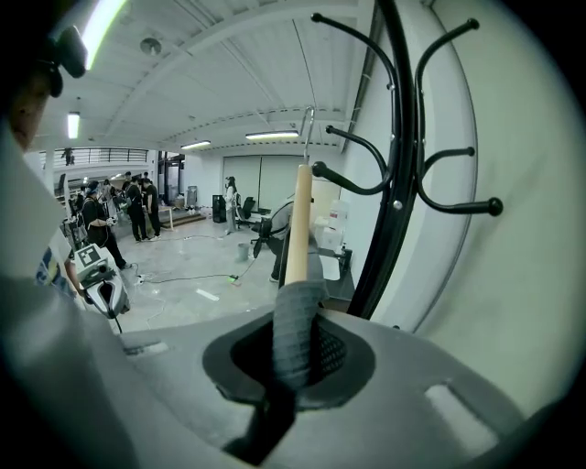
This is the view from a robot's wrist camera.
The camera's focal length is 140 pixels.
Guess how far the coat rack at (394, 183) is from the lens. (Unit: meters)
Approximately 0.160 m

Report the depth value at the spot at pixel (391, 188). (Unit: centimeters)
Approximately 16.5 cm

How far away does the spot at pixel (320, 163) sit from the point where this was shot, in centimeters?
Approximately 17.5 cm

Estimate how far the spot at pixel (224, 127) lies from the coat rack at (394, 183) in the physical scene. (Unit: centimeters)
Approximately 372.0 cm

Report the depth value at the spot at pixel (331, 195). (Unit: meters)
Approximately 3.899 m

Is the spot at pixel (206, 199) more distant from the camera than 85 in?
Yes

